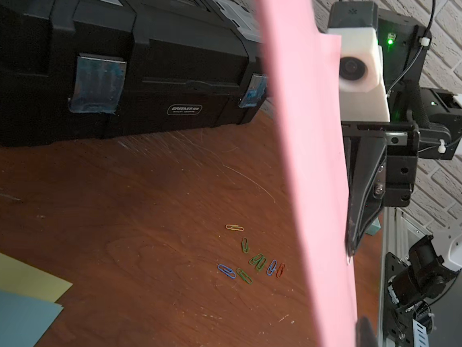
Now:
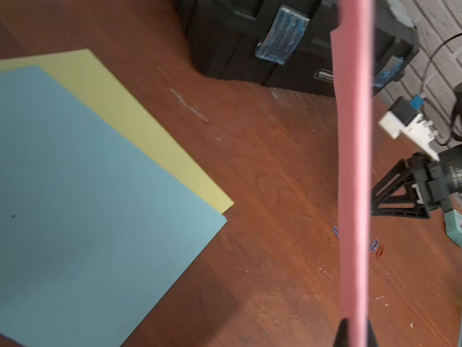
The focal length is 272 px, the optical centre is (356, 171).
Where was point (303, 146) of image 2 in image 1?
[168, 191]
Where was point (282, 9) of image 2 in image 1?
[81, 58]
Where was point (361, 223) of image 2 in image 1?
moved
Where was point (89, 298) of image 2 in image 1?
out of view
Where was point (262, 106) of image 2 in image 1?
[104, 162]
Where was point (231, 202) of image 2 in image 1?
[68, 284]
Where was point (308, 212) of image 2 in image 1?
[183, 260]
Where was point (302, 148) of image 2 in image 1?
[167, 194]
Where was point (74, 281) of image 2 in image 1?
out of view
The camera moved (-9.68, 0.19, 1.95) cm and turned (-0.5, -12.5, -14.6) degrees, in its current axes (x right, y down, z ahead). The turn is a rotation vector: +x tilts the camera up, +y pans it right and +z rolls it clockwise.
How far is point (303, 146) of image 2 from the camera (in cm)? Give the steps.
In image 1: (168, 191)
Lens distortion: small
Corrected for the turn = (168, 191) rotated by (0.5, 12.5, 14.6) degrees = (246, 151)
Shift in x = 246 − 303 = -57 px
Pixels from centre = 246 − 356 = -110 px
Depth = (focal length × move right − pixels from centre × move ahead) ÷ shift = (272 × (-9.68) − (-110) × 1.95) ÷ (-57) = (-2632.96 − (-214.5)) ÷ (-57) = -2418.46 ÷ (-57) = 42.4 cm
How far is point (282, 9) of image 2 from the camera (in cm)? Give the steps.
In image 1: (81, 58)
Lens distortion: small, but non-square pixels can throw off triangulation
Estimated depth ≈ 31.5 cm
